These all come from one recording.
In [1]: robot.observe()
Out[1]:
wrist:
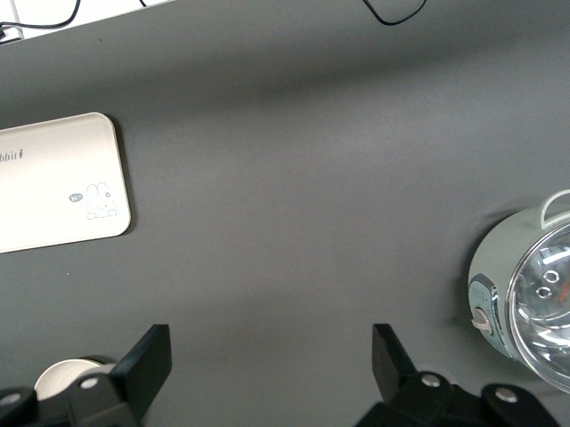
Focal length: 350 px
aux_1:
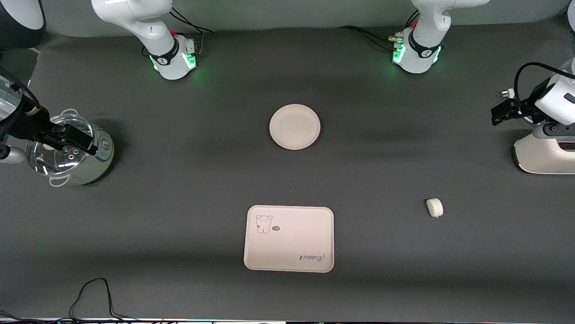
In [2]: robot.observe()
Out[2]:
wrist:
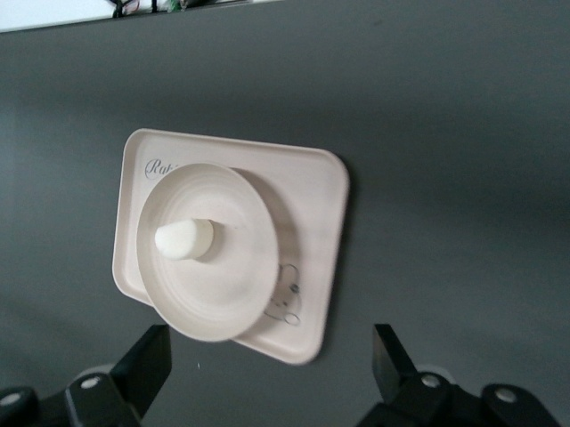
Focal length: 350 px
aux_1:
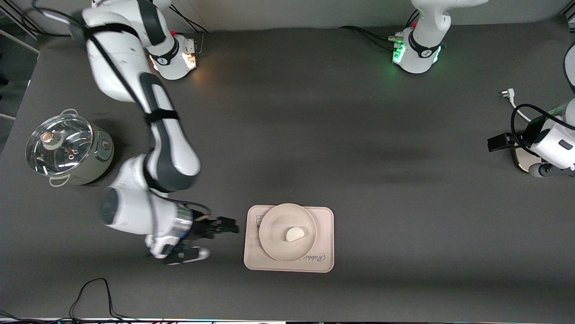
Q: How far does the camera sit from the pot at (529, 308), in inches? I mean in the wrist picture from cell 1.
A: 20.1 in
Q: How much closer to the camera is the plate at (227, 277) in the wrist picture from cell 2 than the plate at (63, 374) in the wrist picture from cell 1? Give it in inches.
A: 10.2 in
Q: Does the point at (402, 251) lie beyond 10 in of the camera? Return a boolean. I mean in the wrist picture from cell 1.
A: true
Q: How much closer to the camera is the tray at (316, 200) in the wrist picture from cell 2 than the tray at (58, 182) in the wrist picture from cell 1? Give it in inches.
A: 11.0 in
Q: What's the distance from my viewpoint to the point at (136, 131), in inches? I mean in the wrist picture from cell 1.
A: 24.0 in
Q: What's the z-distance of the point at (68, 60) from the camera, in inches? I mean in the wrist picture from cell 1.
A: 24.0 in
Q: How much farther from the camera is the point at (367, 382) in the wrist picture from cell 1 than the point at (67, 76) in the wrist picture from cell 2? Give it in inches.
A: 3.8 in
